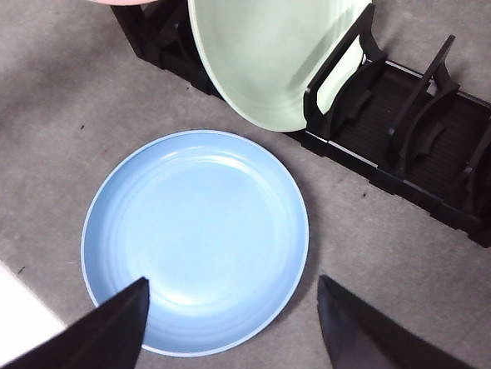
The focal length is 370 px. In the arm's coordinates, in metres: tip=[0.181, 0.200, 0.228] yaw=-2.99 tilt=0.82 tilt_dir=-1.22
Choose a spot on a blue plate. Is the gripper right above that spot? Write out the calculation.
Blue plate: pixel (195, 236)
Spot straight below the gripper: (281, 337)
Offset right in the picture ≈ -0.072 m
Offset up in the picture ≈ 0.086 m
Picture right, in the arm's axes = (cos(yaw), sin(yaw)) = (cos(-2.99), sin(-2.99)) = (-0.989, -0.151)
Picture up, in the arm's axes = (-sin(yaw), cos(yaw)) = (0.151, -0.989)
Move = offset right * picture right + offset up * picture up = -0.072 * (-0.989, -0.151) + 0.086 * (0.151, -0.989) = (0.084, -0.074) m
Target = tip + move = (0.181, 0.200) + (0.084, -0.074) = (0.265, 0.126) m
Distance to move = sqrt(0.084^2 + (-0.074)^2) = 0.112 m
Lined up (within 0.02 m)? 0.112 >= 0.02, so no
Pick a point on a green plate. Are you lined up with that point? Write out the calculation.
Green plate: pixel (268, 58)
Spot straight below the gripper: (281, 337)
Offset right in the picture ≈ 0.004 m
Offset up in the picture ≈ 0.228 m
Picture right, in the arm's axes = (cos(yaw), sin(yaw)) = (cos(-2.99), sin(-2.99)) = (-0.989, -0.151)
Picture up, in the arm's axes = (-sin(yaw), cos(yaw)) = (0.151, -0.989)
Move = offset right * picture right + offset up * picture up = 0.004 * (-0.989, -0.151) + 0.228 * (0.151, -0.989) = (0.030, -0.226) m
Target = tip + move = (0.181, 0.200) + (0.030, -0.226) = (0.211, -0.026) m
Distance to move = sqrt(0.030^2 + (-0.226)^2) = 0.228 m
Lined up (within 0.02 m)? 0.228 >= 0.02, so no
